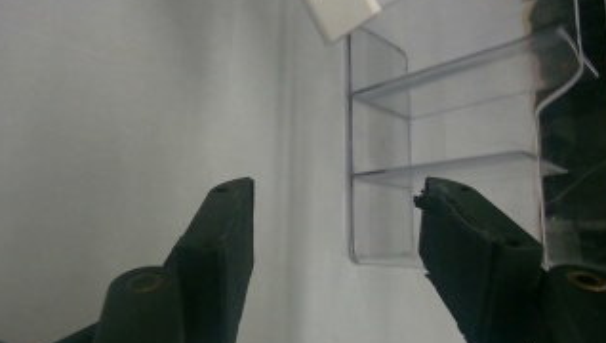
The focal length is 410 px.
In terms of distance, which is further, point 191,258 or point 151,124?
point 151,124

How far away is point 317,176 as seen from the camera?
18.9 cm

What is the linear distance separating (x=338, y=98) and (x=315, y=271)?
86mm

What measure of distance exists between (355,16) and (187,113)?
0.216 ft

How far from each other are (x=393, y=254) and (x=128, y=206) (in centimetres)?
14.1

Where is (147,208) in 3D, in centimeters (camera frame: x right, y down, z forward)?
(-5.0, 1.2, 13.2)

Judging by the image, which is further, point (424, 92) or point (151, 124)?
point (424, 92)

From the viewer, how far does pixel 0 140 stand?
0.353 ft

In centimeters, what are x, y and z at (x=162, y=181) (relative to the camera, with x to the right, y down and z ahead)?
(-4.7, 0.4, 13.7)

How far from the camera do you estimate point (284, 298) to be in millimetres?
167

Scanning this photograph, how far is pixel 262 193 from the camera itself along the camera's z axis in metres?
0.166

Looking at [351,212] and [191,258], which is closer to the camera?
[191,258]

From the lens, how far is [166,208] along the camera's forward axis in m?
0.137

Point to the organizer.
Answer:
(469, 149)

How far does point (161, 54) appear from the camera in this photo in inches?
5.63

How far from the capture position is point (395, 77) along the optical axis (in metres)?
0.201

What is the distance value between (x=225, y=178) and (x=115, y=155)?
0.041 metres

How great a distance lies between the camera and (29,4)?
11.7 centimetres
